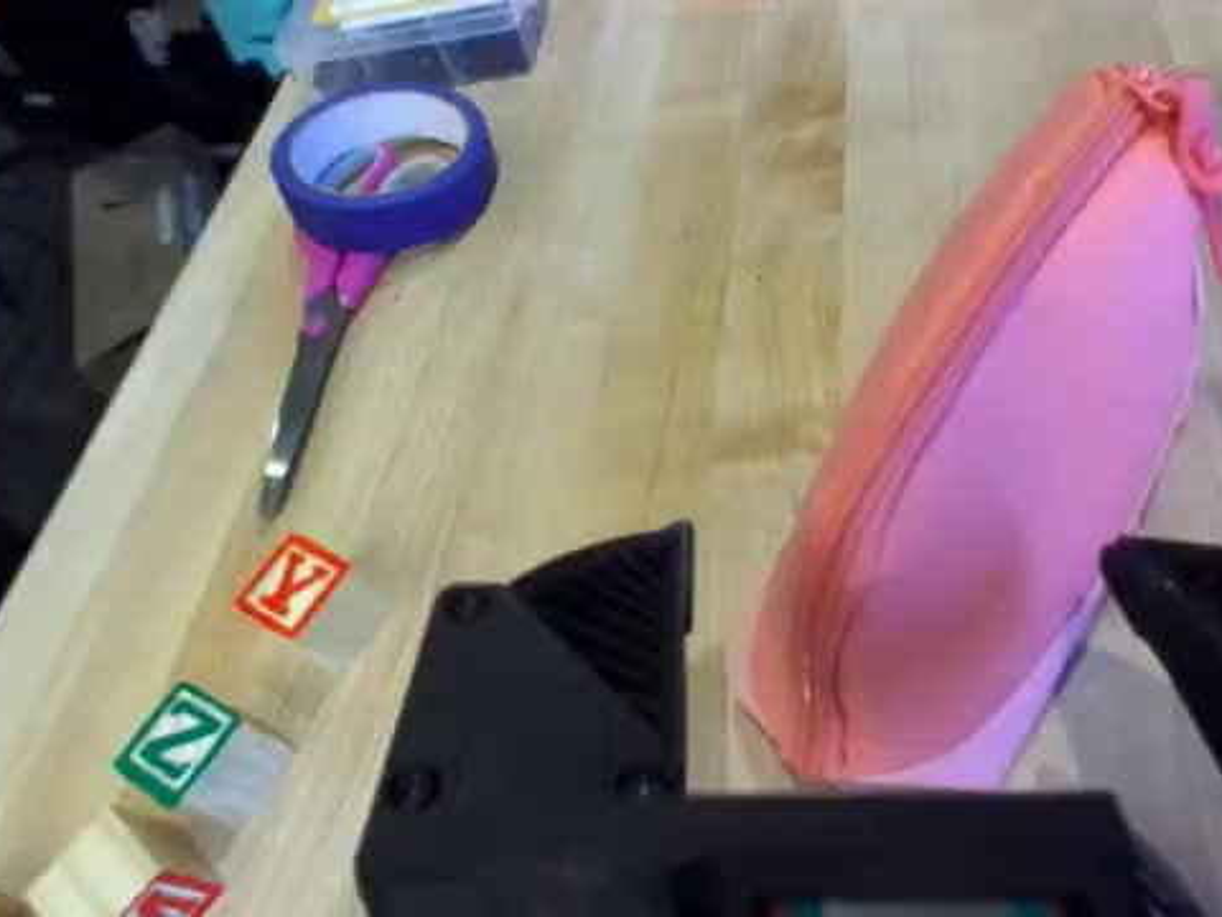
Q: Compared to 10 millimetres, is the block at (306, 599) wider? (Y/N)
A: Y
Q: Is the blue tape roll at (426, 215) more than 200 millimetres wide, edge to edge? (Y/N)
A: N
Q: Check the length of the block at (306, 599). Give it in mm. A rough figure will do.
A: 42 millimetres
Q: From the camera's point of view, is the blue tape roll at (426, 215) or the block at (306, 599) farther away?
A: The blue tape roll
